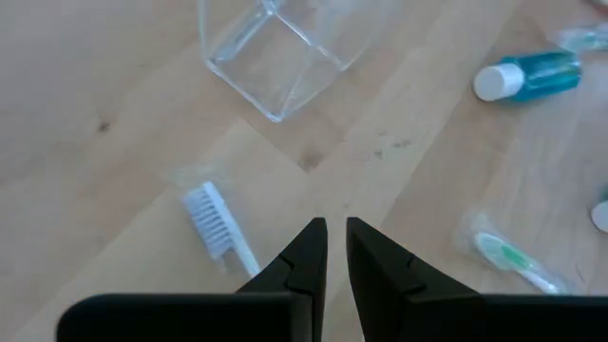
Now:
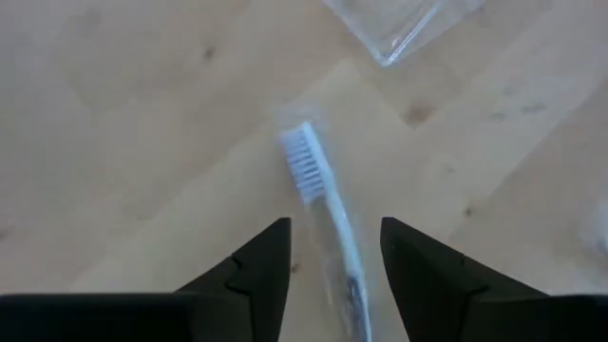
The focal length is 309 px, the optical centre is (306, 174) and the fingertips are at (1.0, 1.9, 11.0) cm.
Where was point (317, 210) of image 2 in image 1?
[228, 261]
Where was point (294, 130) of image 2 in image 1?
[197, 190]
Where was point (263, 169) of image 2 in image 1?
[169, 232]
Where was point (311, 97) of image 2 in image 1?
[210, 158]
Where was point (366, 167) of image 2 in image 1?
[269, 213]
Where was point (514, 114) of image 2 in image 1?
[388, 150]
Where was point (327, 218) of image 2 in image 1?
[238, 267]
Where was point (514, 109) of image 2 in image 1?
[388, 146]
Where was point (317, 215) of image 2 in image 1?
[228, 265]
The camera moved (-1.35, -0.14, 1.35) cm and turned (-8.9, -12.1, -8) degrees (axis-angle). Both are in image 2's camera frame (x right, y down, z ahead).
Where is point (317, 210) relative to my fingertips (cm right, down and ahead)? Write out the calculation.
In image 1: (228, 261)
Lens distortion: small
Without the rotation = (228, 261) rotated by (8.9, 12.1, 8) degrees = (289, 203)
Shift in x = 289 - 317 = -28 px
Pixels from centre = 289 - 306 = -17 px
Depth = (focal length · move right - pixels from centre · move ahead) / shift = (309 · (-1.35) - (-17) · 1.35) / (-28) = (-417.15 - (-22.95)) / (-28) = -394.2 / (-28) = 14.1 cm
Right of the camera = (x - centre x) · depth / focal length = (317 - 306) · 14.1 / 309 = 0.5 cm
Down from the camera = (y - centre y) · depth / focal length = (210 - 174) · 14.1 / 309 = 1.6 cm
Offset = (right, down, depth) - fingertips = (0.5, 1.6, 14.1) - (1.0, 1.9, 11.0) = (-0.5, -0.3, 3.1) cm
Between the fingers? no
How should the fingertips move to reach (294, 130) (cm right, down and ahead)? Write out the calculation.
In image 1: (197, 190)
Lens distortion: small
Without the rotation = (197, 190) rotated by (8.9, 12.1, 8) degrees = (268, 132)
Shift in x = 268 - 294 = -26 px
Pixels from centre = 268 - 306 = -38 px
Depth = (focal length · move right - pixels from centre · move ahead) / shift = (309 · (-1.35) - (-38) · 1.35) / (-26) = (-417.15 - (-51.3)) / (-26) = -365.85 / (-26) = 14.1 cm
Right of the camera = (x - centre x) · depth / focal length = (294 - 306) · 14.1 / 309 = -0.5 cm
Down from the camera = (y - centre y) · depth / focal length = (130 - 174) · 14.1 / 309 = -2.0 cm
Offset = (right, down, depth) - fingertips = (-0.5, -2.0, 14.1) - (1.0, 1.9, 11.0) = (-1.5, -3.9, 3.1) cm
Between the fingers? no
